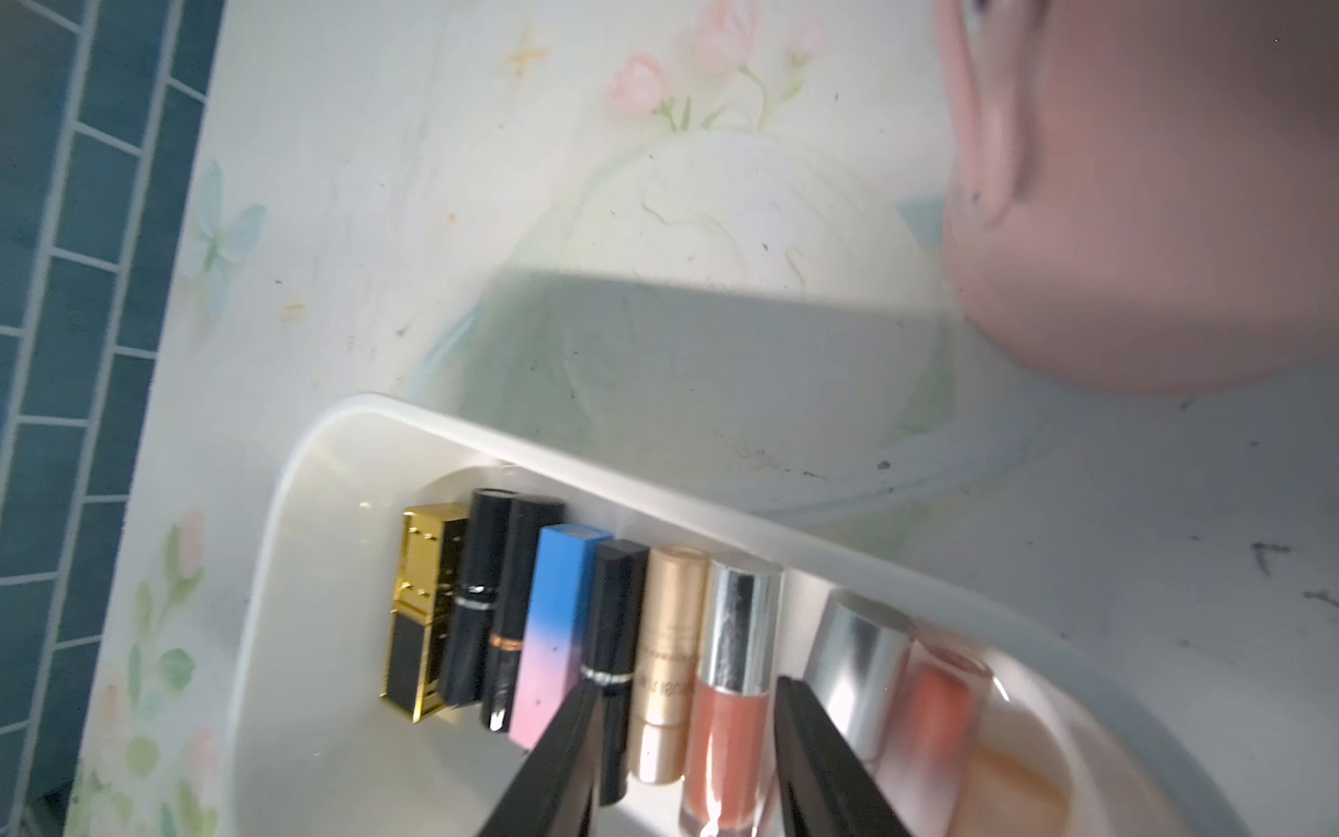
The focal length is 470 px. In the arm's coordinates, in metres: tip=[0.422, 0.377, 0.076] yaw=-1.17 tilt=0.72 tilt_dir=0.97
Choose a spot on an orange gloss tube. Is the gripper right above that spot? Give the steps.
Orange gloss tube: pixel (730, 695)
Spot straight below the gripper: (747, 641)
Offset right in the picture ≈ -0.005 m
Offset up in the picture ≈ -0.014 m
Picture right, in the arm's axes = (cos(yaw), sin(yaw)) = (cos(-1.17), sin(-1.17)) = (0.390, -0.921)
Picture up, in the arm's axes = (-sin(yaw), cos(yaw)) = (0.921, 0.390)
Move = offset right × picture right + offset up × picture up = -0.005 × (0.390, -0.921) + (-0.014) × (0.921, 0.390) = (-0.015, -0.001) m
New position = tip + move = (0.422, 0.377) + (-0.015, -0.001) = (0.407, 0.376) m
Distance to move = √((-0.015)² + (-0.001)²) = 0.015 m
Lined up (within 0.02 m)? 0.015 < 0.02, so yes
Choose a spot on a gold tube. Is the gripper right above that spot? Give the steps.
Gold tube: pixel (671, 653)
Spot straight below the gripper: (747, 641)
Offset right in the picture ≈ -0.024 m
Offset up in the picture ≈ -0.006 m
Picture right, in the arm's axes = (cos(yaw), sin(yaw)) = (cos(-1.17), sin(-1.17)) = (0.390, -0.921)
Picture up, in the arm's axes = (-sin(yaw), cos(yaw)) = (0.921, 0.390)
Move = offset right × picture right + offset up × picture up = -0.024 × (0.390, -0.921) + (-0.006) × (0.921, 0.390) = (-0.015, 0.020) m
New position = tip + move = (0.422, 0.377) + (-0.015, 0.020) = (0.407, 0.397) m
Distance to move = √((-0.015)² + 0.020²) = 0.025 m
Lined up (within 0.02 m)? 0.025 ≥ 0.02, so no
